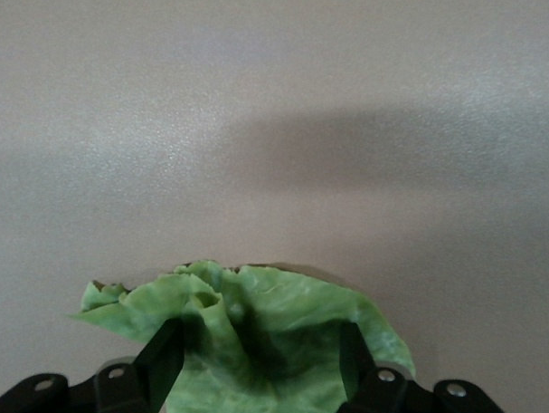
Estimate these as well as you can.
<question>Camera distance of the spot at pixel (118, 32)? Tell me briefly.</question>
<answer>Around 13.6 centimetres.</answer>
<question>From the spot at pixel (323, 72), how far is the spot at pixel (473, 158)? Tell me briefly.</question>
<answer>roughly 6.9 centimetres</answer>
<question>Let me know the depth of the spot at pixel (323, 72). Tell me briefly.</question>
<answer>Roughly 13.5 centimetres from the viewpoint.</answer>
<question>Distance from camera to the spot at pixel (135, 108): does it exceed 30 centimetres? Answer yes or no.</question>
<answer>No</answer>
